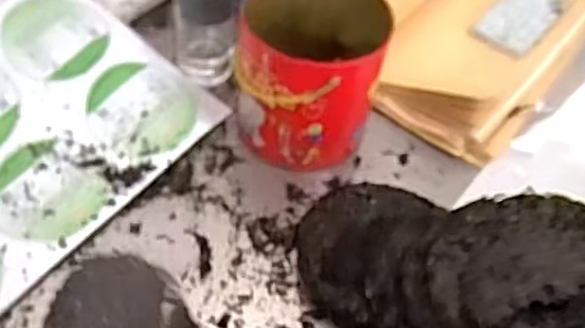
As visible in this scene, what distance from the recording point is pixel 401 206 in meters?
0.818

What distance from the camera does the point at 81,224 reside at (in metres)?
0.767

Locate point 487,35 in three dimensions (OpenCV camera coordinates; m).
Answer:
(0.264, -0.176, 0.991)

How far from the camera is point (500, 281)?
0.664m

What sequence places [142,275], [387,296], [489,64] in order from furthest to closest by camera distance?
[489,64] > [387,296] > [142,275]

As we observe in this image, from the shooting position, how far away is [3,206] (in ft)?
2.504

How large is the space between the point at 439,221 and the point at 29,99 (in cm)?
50.6

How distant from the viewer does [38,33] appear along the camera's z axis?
2.843 feet

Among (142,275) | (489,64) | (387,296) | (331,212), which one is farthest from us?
(489,64)

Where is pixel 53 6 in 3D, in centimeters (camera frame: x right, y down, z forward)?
(-31.9, -21.1, 89.8)

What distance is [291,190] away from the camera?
2.753ft

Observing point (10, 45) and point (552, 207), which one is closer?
point (552, 207)

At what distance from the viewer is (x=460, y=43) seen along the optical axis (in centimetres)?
98.2

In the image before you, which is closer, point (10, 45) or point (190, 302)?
point (190, 302)

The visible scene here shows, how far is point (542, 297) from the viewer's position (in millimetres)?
643

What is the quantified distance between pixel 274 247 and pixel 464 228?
208mm

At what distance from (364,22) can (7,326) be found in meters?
0.530

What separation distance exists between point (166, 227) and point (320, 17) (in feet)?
1.038

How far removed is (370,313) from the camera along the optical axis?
2.310 feet

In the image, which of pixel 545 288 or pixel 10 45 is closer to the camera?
pixel 545 288

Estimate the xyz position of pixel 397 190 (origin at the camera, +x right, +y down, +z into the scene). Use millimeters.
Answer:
(122, 32, 842)

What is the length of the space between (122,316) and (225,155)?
0.294m

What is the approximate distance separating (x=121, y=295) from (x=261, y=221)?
0.230m
